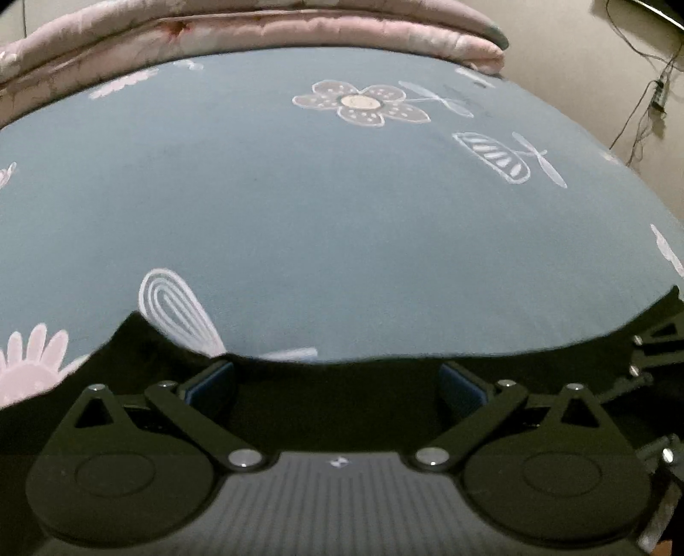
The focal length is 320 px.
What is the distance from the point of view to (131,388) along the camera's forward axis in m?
0.119

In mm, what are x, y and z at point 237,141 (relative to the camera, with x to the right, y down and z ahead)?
(-97, -142, 273)

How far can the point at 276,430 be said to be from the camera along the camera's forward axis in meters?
0.125

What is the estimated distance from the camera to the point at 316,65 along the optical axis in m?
0.469

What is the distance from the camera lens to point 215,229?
200mm

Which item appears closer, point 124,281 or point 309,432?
point 309,432

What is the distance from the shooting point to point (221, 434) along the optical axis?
0.211 feet

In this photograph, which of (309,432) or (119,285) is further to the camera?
(119,285)

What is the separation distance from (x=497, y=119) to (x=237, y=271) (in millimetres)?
478

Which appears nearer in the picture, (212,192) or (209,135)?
(212,192)

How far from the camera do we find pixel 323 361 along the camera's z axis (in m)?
0.157

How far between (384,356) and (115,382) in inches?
5.38

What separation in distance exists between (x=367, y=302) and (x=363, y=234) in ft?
0.180

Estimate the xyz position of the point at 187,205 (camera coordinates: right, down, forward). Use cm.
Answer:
(-11.2, -6.3, 21.2)

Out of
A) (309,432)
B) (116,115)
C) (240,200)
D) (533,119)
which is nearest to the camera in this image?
(309,432)

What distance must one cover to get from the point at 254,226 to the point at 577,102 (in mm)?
1531

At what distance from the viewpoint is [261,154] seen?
0.261 metres

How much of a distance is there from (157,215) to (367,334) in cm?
17.0

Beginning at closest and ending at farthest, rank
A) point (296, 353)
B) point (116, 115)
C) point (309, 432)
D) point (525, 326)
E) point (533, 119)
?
point (309, 432)
point (296, 353)
point (525, 326)
point (116, 115)
point (533, 119)

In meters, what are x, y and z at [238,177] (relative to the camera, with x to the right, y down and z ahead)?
(-0.081, -0.090, 0.237)

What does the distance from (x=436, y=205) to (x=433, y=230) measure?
0.108 feet

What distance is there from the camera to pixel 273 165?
25.2 cm

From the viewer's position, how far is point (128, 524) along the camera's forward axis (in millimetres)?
34
